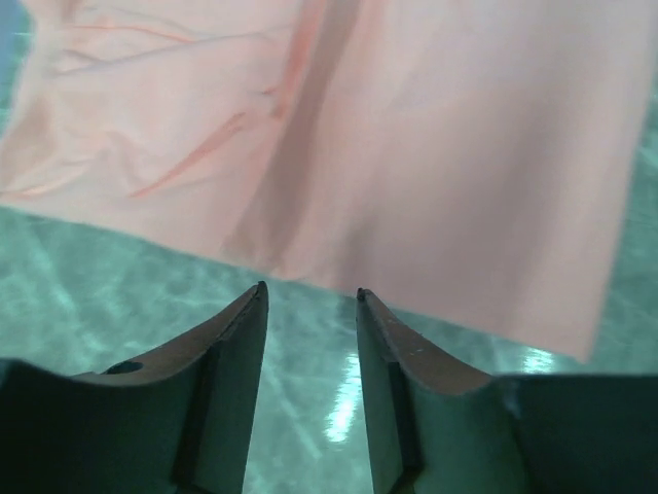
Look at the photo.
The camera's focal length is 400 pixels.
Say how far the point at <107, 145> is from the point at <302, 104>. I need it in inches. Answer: It's about 6.1 inches.
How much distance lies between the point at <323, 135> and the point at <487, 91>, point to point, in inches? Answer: ~4.2 inches
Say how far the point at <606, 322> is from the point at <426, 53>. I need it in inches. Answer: I'd say 7.6 inches.
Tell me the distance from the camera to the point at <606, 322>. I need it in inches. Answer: It's roughly 8.9 inches from the lens.
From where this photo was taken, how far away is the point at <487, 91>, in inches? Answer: Roughly 9.7 inches.
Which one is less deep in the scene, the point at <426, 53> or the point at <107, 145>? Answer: The point at <426, 53> is closer.
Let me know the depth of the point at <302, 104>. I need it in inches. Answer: Close to 10.7 inches.
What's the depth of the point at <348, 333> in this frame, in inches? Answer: About 10.1 inches.
